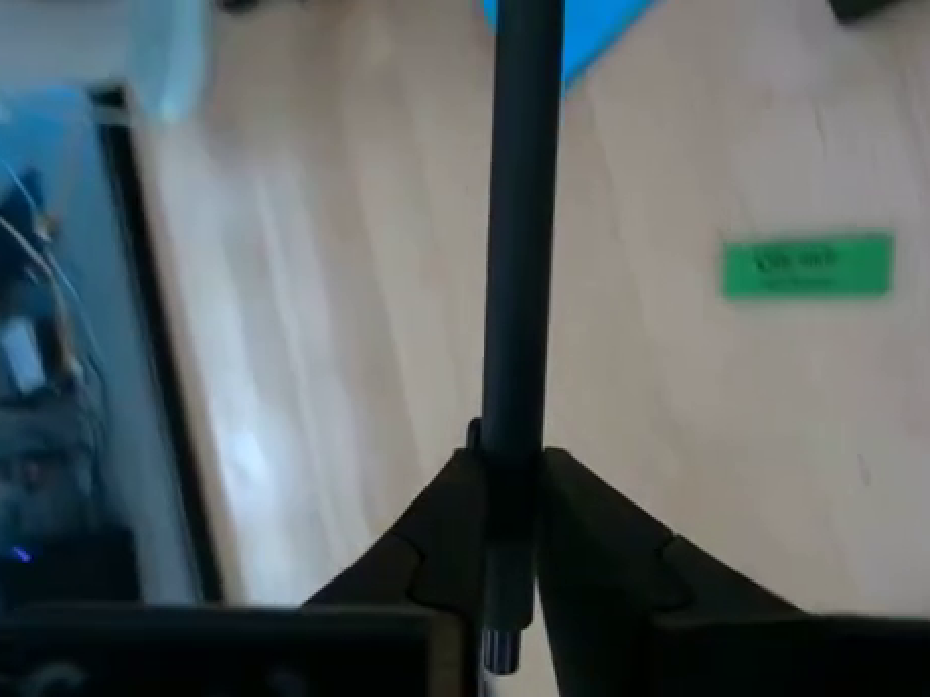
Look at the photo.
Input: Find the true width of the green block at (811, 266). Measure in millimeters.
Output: 20 mm
